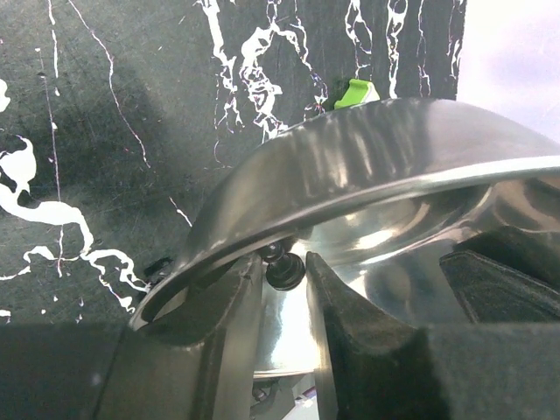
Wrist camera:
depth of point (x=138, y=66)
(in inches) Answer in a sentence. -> The distance between the lens and point (x=138, y=66) is 7 inches.
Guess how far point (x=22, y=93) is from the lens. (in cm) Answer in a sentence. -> The camera sees point (x=22, y=93) at a depth of 16 centimetres.
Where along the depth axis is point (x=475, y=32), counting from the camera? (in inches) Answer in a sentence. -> Looking through the camera, point (x=475, y=32) is about 15 inches away.
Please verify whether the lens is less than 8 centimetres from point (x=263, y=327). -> no
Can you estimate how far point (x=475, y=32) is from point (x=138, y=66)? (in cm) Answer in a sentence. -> Point (x=475, y=32) lies at a distance from point (x=138, y=66) of about 34 centimetres.
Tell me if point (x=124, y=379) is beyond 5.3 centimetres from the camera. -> no
